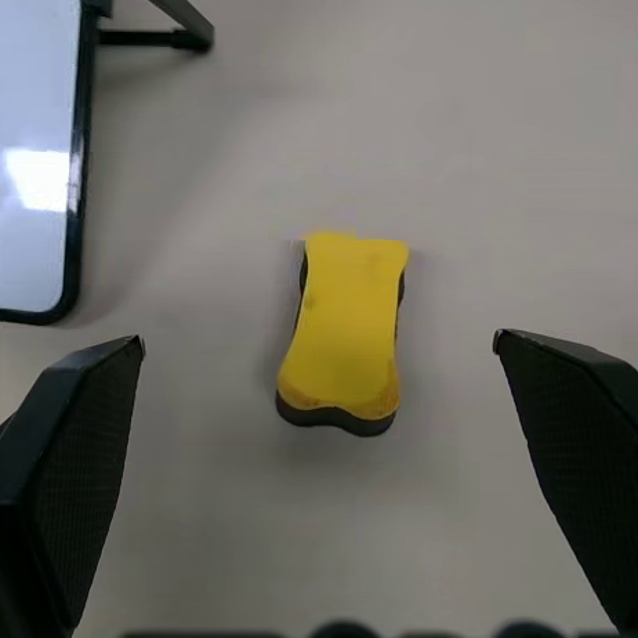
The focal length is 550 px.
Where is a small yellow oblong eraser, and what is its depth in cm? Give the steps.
Location: (343, 327)
Opposite edges: (333, 425), (357, 239)
Apparent size = √((357 − 333)² + (425 − 239)²) = 188 px
Physical size ≈ 6.7 cm
Distance = focal length × physical size ÷ apparent size = 550 × 6.7 ÷ 188 = 19.6 cm
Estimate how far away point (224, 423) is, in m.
0.18
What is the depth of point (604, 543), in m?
0.07
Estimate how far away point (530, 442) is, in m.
0.09
